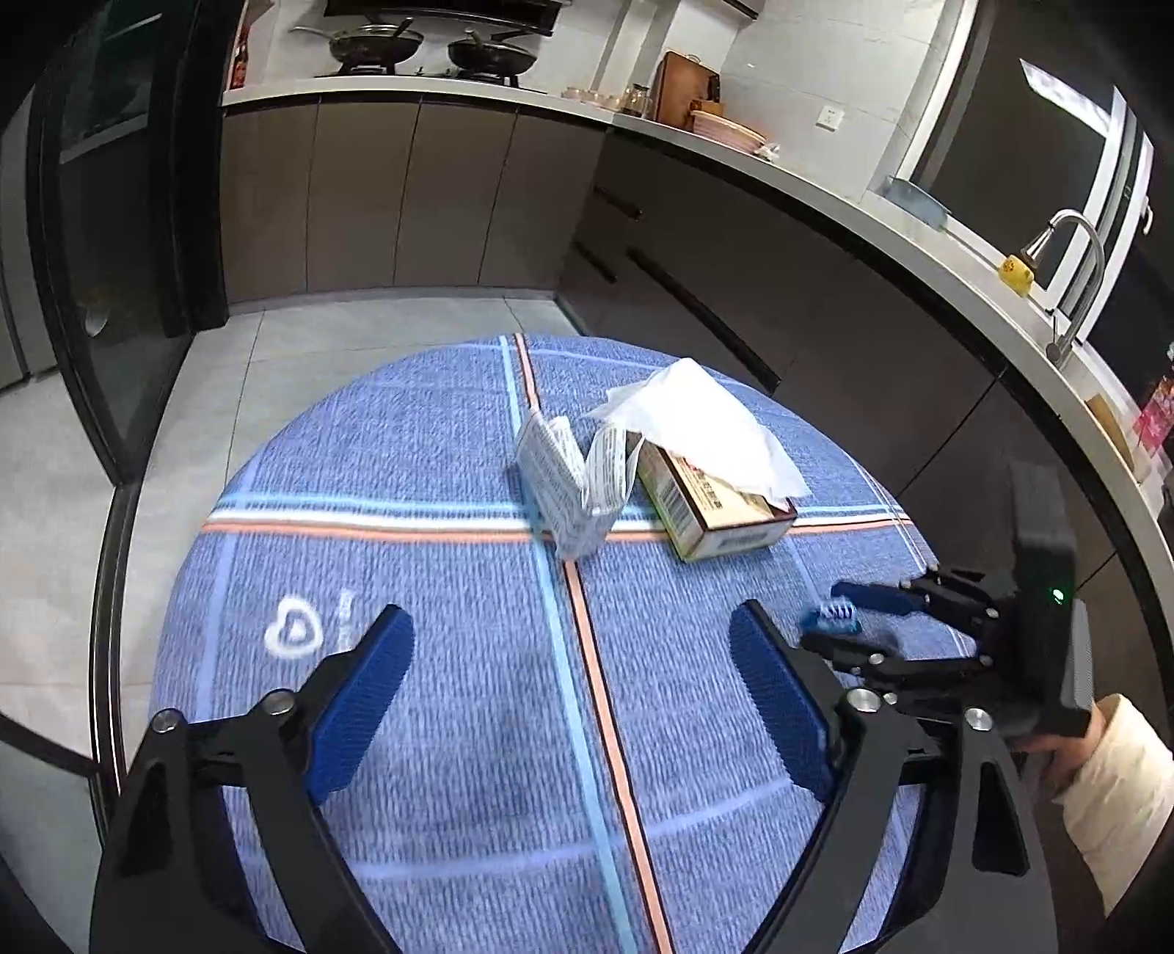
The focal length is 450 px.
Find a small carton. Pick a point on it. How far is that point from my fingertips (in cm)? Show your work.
Where the fingertips would meet: pixel (575, 610), depth ≈ 13.1 cm
Small carton: pixel (706, 518), depth ≈ 22.1 cm
Forward = object depth - fingertip depth = 22.1 - 13.1 = 9.0 cm
Right of the fingertips ≈ 6.6 cm
Down from the fingertips ≈ -2.2 cm
Total distance = √(forward² + right² + down²) = √(9.0² + 6.6² + (-2.2)²) = 11.4 cm
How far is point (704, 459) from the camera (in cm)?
24.5
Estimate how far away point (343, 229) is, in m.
1.109
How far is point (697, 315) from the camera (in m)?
1.022
